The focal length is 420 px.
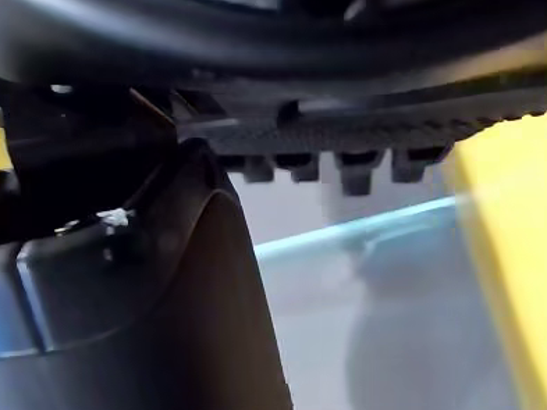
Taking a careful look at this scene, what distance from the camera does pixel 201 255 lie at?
0.238 feet

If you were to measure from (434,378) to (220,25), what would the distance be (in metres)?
0.14

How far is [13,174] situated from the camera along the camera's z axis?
74mm

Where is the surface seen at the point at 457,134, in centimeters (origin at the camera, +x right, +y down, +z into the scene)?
(3.3, -1.3, 7.6)

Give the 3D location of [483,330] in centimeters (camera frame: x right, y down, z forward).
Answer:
(7.4, 4.4, 14.6)

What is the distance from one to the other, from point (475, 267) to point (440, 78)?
4.36 inches

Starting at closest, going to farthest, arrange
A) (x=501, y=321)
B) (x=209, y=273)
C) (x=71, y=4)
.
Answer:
(x=71, y=4), (x=209, y=273), (x=501, y=321)

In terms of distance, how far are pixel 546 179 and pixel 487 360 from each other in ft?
0.21

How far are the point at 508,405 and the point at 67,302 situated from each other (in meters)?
0.14

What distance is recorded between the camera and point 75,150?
0.224 feet

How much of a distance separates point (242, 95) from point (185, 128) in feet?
0.05

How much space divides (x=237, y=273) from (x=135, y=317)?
0.87 inches

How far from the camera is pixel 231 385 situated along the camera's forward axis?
0.260 ft

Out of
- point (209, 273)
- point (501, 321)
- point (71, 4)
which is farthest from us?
point (501, 321)

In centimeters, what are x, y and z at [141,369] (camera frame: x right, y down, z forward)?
(-2.2, 2.7, 6.9)

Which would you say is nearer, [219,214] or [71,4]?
[71,4]

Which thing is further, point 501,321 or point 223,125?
point 501,321

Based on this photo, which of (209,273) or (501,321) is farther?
(501,321)

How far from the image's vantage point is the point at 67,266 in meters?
0.06

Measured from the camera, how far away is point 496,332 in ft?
0.47

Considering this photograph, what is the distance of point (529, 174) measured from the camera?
141mm

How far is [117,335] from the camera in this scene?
0.07m

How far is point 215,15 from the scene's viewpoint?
0.05 m
